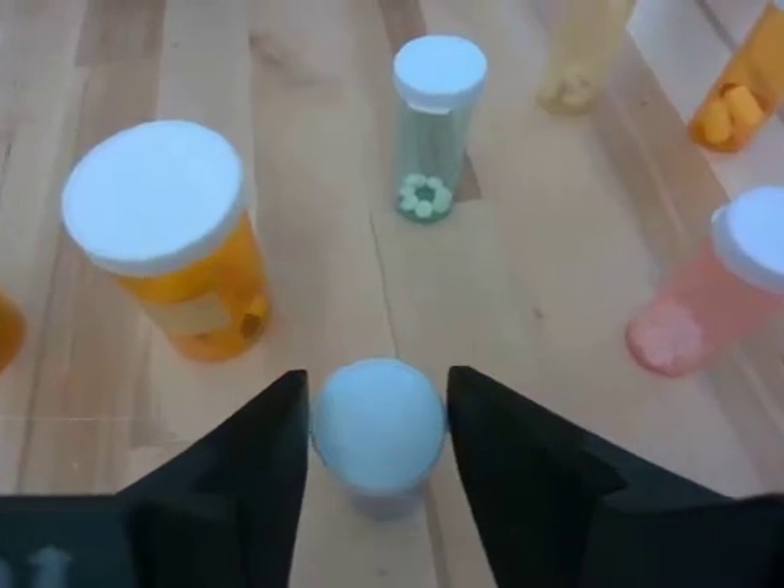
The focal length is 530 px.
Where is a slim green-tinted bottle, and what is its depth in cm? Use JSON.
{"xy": [433, 121], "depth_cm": 15.6}
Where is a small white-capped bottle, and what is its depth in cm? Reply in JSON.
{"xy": [374, 425], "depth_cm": 10.1}
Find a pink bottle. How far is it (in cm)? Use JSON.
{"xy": [730, 280], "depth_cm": 12.6}
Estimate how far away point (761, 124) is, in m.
0.199
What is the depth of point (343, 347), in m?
0.176
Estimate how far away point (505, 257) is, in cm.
19.0
